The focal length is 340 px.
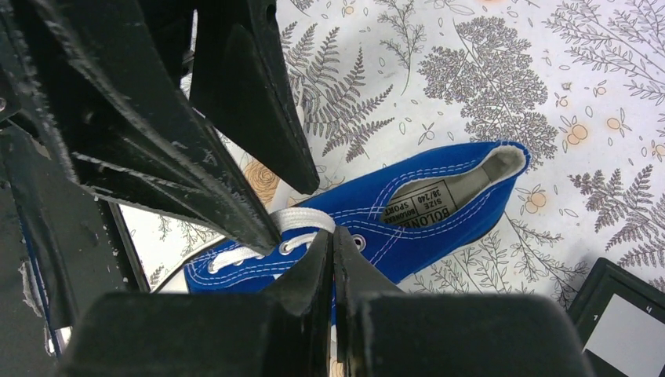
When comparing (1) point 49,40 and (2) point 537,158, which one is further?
(2) point 537,158

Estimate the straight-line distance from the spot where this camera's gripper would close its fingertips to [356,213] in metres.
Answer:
0.042

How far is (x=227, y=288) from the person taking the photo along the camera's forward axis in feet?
0.643

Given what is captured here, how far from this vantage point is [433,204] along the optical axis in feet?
0.721

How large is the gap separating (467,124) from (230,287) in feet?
0.649

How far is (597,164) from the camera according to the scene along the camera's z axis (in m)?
0.233

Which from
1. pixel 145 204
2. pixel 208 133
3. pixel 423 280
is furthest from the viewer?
pixel 423 280

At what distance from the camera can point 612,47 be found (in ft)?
0.832

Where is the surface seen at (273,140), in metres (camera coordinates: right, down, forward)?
(-0.028, -0.024, 0.154)

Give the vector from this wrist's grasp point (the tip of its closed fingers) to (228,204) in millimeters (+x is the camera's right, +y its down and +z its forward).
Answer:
(-39, -14, -23)

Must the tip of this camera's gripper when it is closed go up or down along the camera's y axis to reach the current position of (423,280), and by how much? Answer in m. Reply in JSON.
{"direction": "down", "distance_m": 0.041}

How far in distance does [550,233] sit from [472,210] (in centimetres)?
9.5

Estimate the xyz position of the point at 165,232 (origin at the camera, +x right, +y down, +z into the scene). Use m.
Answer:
(-0.128, 0.031, 0.255)

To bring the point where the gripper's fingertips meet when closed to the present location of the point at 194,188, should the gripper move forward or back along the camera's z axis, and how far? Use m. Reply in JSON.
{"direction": "back", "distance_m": 0.024}

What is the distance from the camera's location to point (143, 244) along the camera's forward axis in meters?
0.255

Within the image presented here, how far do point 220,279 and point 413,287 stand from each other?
123mm

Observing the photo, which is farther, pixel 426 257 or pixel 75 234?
pixel 75 234

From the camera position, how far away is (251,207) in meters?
0.128

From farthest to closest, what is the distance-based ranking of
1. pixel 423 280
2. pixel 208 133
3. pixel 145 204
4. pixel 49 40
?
pixel 423 280
pixel 145 204
pixel 208 133
pixel 49 40

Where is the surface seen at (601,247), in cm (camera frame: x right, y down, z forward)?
(17.4, 3.6, 22.0)

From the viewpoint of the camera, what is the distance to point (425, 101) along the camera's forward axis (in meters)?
0.259

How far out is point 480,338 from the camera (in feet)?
0.103

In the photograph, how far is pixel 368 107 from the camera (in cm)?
26.2

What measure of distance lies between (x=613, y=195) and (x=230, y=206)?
248 mm

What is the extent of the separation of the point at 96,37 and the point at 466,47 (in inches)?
10.21

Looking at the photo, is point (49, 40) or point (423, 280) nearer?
point (49, 40)

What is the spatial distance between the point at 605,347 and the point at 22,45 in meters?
0.277
